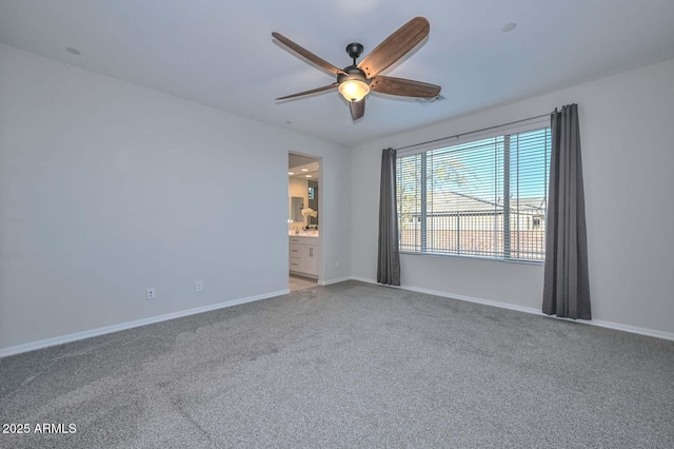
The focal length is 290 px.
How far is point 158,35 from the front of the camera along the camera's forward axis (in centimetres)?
236

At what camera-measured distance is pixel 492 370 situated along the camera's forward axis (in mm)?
2211

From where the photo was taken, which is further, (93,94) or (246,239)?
(246,239)

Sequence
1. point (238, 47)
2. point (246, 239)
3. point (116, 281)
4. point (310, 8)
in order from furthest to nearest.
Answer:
point (246, 239)
point (116, 281)
point (238, 47)
point (310, 8)

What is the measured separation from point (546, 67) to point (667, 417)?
9.66ft

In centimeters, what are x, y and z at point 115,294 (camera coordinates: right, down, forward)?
(-235, 74, 305)

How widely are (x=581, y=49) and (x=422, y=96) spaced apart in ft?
4.75

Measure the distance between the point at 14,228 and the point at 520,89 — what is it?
208 inches

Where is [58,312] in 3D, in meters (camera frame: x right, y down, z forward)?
(-2.64, 0.83, 2.73)

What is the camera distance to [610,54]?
2658mm

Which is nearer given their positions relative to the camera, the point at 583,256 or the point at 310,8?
the point at 310,8

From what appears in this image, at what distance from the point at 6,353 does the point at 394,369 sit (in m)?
3.31

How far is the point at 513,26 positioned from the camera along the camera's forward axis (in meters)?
2.27

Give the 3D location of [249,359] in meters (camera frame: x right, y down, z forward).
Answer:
(-0.73, 1.12, 2.38)

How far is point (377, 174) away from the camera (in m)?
5.30

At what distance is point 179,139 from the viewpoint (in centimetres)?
352

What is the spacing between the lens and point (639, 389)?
1.95 metres

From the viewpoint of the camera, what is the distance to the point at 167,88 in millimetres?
3260

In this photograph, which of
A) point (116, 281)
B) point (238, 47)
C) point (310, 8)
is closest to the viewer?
point (310, 8)

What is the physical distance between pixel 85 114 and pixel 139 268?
5.42 ft

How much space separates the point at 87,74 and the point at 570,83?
5118 millimetres

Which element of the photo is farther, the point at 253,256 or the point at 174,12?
the point at 253,256

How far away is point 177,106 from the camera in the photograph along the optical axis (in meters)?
3.50
